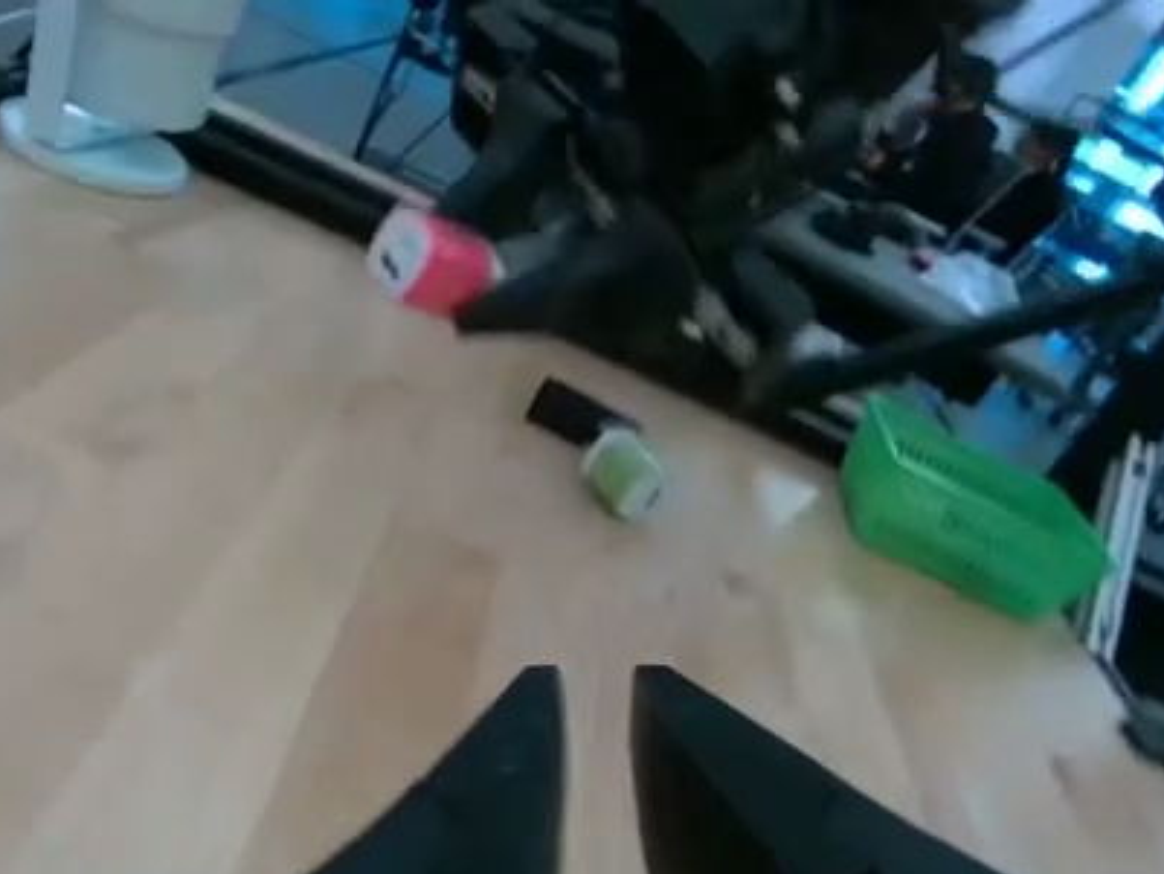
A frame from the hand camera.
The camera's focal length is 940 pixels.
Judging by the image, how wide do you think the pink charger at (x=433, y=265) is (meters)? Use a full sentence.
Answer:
The pink charger at (x=433, y=265) has a width of 0.040 m.
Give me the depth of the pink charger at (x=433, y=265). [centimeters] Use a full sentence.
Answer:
From the viewpoint of this photo, the pink charger at (x=433, y=265) is 30.7 cm away.
